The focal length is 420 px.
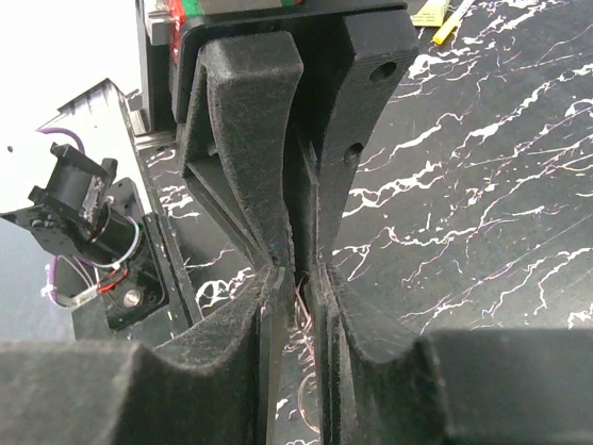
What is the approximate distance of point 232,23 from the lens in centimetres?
9.1

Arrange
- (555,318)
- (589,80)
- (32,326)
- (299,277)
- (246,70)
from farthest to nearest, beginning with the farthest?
(32,326)
(589,80)
(555,318)
(299,277)
(246,70)

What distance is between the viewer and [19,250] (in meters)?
0.557

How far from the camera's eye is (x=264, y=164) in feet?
0.393

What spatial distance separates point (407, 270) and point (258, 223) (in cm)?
27.1

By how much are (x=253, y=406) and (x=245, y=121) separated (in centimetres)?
6.4

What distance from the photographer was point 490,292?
1.138 ft

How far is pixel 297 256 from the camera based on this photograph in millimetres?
165

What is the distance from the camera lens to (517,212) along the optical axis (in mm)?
371

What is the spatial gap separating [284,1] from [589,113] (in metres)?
0.417

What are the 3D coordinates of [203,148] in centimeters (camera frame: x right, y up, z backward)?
(-3.3, 2.6, -14.9)

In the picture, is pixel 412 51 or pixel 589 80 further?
pixel 589 80

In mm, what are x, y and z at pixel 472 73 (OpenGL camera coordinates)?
(197, 166, -459)

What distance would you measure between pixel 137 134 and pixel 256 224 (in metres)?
0.065

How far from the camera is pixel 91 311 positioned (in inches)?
18.37

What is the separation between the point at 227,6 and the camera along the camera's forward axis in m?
0.092

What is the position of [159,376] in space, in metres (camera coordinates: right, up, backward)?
(-0.012, -0.013, -0.035)

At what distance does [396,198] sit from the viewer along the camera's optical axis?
16.36 inches

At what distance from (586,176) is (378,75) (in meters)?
0.352

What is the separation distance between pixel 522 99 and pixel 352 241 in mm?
232

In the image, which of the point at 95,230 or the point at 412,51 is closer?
the point at 412,51

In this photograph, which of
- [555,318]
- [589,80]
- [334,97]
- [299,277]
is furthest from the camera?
[589,80]

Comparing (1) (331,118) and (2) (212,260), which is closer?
(1) (331,118)
